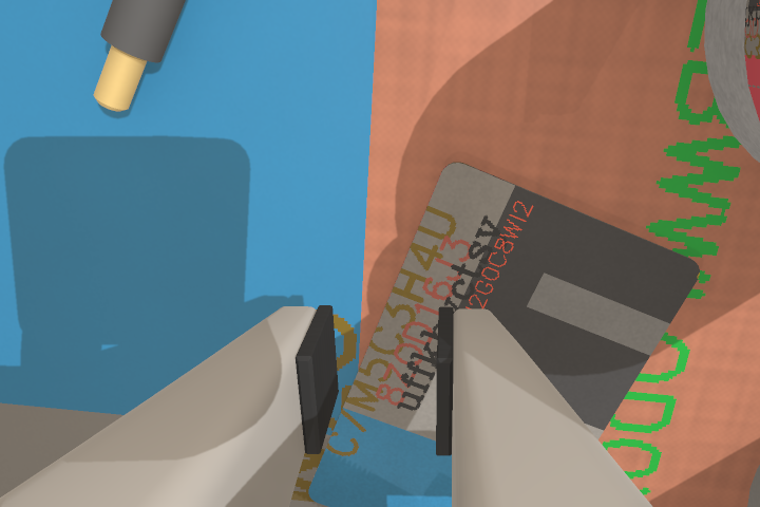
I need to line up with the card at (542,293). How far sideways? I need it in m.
0.029 m to the right

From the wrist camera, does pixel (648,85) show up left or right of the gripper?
right

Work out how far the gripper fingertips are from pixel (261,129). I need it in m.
0.046 m

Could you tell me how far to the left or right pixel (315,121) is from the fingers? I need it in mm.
14 mm to the left

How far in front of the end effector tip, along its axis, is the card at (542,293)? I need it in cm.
1.8 cm

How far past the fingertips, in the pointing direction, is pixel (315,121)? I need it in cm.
2.1 cm

